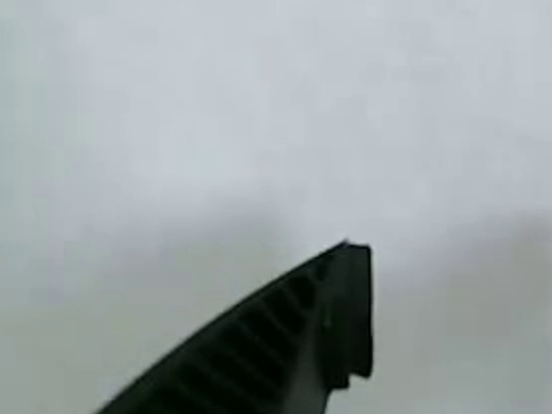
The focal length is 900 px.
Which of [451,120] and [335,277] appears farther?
[451,120]

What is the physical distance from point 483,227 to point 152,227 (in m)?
0.06

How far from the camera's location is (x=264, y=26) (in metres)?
0.16

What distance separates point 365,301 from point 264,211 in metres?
0.03

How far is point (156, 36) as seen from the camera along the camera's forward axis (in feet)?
0.53

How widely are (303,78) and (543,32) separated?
0.04 m

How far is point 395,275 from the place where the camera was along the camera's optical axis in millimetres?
146

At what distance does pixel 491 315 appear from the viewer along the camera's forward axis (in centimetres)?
14.2

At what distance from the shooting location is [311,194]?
151mm

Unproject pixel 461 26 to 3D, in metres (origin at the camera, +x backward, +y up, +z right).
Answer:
(-0.147, 0.030, 0.031)

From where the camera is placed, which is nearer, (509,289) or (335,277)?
(335,277)

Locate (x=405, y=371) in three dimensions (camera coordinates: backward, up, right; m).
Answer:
(-0.144, -0.026, 0.021)

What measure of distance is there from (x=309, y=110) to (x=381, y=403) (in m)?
0.05

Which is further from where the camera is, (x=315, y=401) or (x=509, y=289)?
(x=509, y=289)

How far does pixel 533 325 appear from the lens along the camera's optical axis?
140mm

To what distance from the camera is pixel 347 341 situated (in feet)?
0.40

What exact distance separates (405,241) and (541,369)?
0.03 metres

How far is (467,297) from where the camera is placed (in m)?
0.14

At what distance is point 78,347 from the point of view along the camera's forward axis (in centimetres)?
15.9

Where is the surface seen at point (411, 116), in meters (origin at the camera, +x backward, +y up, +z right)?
(-0.148, 0.015, 0.022)

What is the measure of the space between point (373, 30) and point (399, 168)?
24 mm
